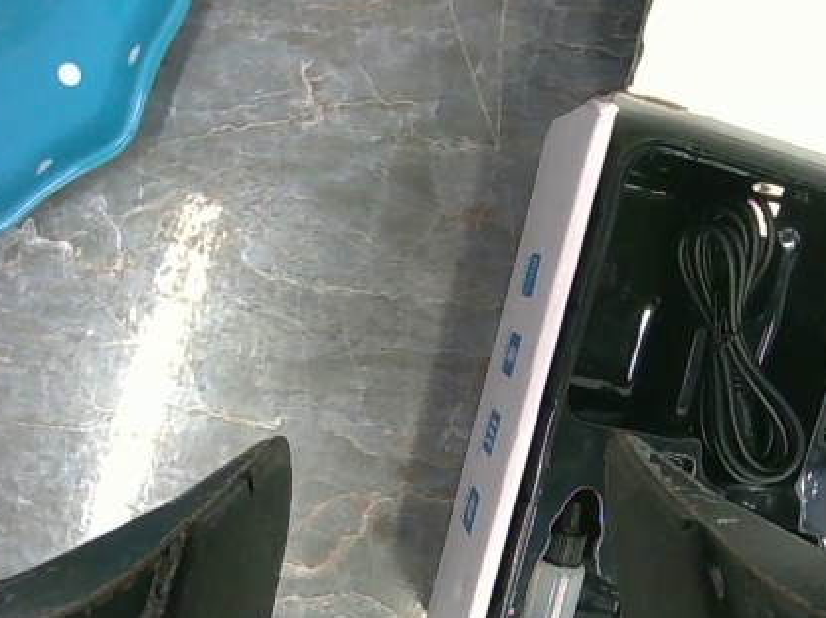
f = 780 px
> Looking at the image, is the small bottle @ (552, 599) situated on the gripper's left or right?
Right.
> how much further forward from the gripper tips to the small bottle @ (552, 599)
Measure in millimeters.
29 millimeters.
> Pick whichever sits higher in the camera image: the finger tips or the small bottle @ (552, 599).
The finger tips.
